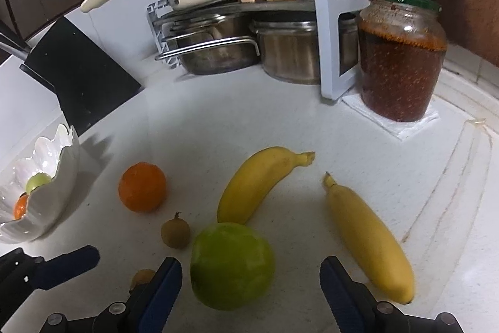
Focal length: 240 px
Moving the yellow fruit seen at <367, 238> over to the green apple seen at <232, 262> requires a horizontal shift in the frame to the left.
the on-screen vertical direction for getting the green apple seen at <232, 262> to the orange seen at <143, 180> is up
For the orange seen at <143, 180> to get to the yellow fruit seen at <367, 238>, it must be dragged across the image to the right.
